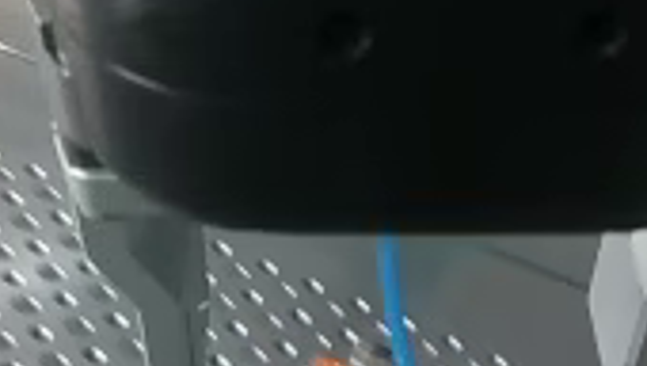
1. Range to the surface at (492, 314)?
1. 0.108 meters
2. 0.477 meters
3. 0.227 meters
2.
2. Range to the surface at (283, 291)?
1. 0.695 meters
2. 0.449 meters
2.
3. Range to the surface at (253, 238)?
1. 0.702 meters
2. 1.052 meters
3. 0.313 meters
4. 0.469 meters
4.
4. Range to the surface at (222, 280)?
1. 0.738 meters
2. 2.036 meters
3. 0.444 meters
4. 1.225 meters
3.
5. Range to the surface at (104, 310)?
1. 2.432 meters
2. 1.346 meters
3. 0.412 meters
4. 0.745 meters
3.
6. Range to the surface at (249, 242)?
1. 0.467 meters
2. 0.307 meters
1.
